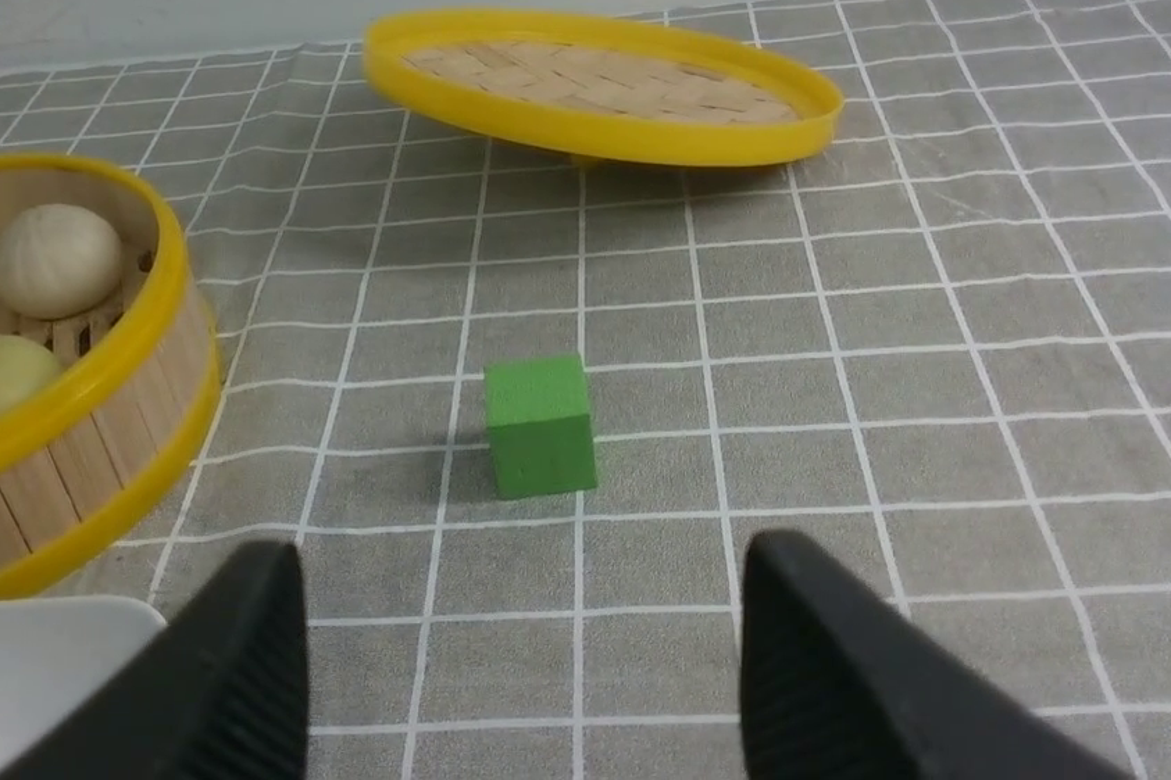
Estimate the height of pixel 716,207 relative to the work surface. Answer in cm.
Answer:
Roughly 0.0 cm
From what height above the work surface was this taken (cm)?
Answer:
Roughly 30.7 cm
